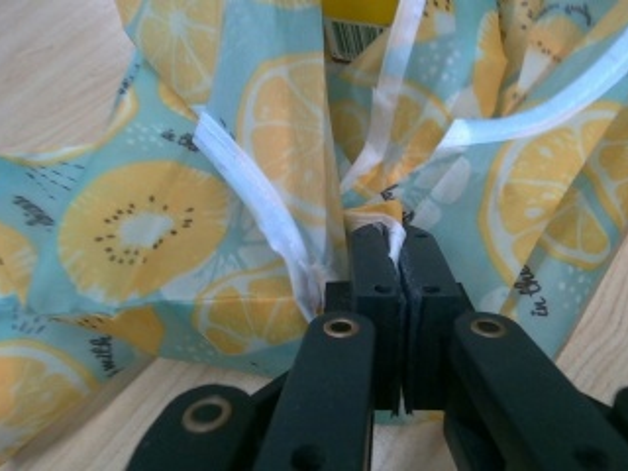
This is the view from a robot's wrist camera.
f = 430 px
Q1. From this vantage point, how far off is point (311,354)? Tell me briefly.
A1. Approximately 2.6 inches.

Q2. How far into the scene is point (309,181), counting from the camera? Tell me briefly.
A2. Roughly 3.9 inches from the viewpoint.

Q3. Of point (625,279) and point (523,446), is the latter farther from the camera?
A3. No.

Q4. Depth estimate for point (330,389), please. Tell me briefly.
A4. 2.3 inches or so.

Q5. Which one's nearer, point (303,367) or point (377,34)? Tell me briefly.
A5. Closer: point (303,367)

